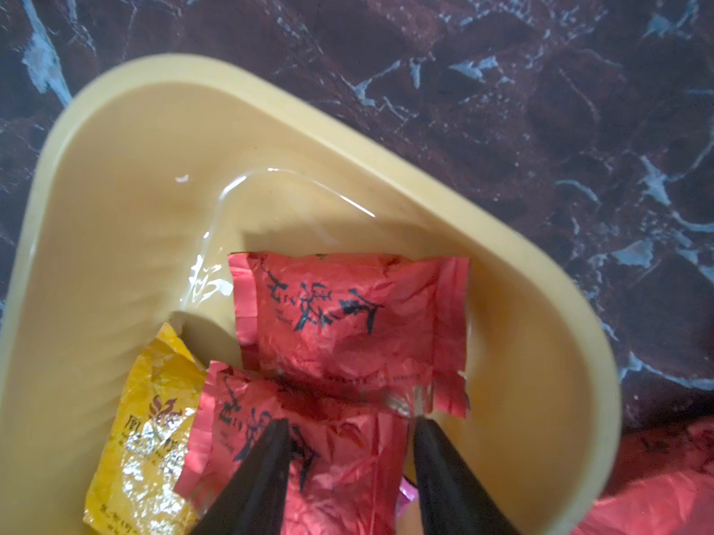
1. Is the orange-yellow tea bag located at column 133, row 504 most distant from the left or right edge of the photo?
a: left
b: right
b: right
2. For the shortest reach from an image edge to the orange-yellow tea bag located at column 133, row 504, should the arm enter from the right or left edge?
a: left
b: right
a: left
